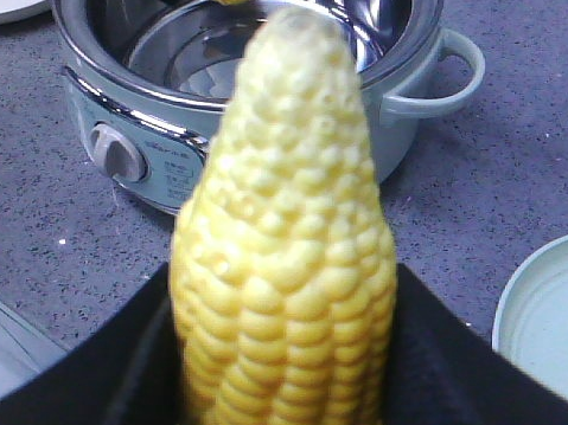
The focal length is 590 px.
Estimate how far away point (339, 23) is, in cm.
44.9
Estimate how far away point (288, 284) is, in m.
0.087
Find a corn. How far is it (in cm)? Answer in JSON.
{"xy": [282, 249], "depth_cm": 8.7}
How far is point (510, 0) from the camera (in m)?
0.556
